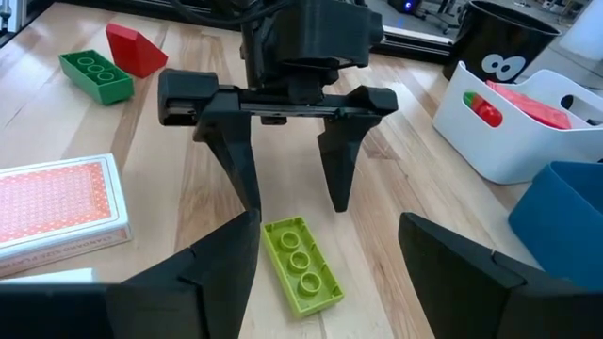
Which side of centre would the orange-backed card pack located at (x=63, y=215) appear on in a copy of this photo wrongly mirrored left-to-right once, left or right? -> right
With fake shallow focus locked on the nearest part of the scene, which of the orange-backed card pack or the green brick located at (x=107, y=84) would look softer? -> the green brick
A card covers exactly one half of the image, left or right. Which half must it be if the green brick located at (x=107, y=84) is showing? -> right
